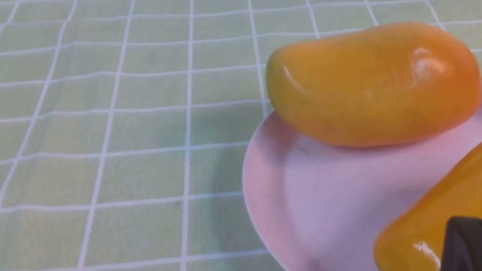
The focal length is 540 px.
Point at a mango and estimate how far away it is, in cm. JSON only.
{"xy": [402, 82], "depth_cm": 26.5}
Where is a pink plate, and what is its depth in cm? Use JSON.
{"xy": [321, 200], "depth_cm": 27.9}
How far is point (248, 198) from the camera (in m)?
0.258
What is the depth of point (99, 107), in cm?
34.6
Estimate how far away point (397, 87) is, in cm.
26.5
